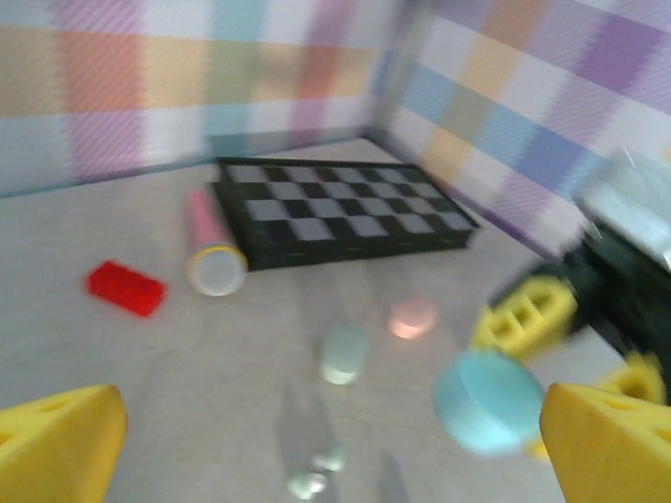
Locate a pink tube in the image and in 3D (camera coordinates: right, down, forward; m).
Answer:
(210,252), at (-0.115, -0.001, 0.396)

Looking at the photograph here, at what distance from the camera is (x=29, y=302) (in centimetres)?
35.6

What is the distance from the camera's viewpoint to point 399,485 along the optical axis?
324 mm

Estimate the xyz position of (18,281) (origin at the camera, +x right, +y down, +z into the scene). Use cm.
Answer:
(-28.2, 2.6, 36.9)

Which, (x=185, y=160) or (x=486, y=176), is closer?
(x=185, y=160)

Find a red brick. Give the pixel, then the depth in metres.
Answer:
(126, 288), 0.371 metres

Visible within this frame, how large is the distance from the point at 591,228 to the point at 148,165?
54.3cm

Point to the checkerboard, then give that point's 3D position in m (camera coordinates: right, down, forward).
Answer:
[346, 210], at (0.022, -0.056, 0.541)

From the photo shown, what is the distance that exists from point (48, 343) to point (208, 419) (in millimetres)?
146

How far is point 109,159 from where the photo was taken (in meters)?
0.527

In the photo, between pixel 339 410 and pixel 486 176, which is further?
pixel 486 176

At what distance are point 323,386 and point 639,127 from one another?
0.613 m

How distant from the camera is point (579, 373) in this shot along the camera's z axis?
48.4 cm

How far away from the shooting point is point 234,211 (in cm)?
48.3

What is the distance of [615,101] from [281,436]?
0.676 meters

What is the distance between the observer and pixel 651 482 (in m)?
0.061

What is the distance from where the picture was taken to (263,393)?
35.2 cm

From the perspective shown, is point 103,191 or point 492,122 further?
point 492,122

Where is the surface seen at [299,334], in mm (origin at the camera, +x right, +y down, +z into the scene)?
(-30, 82, 412)

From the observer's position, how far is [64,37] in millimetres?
417
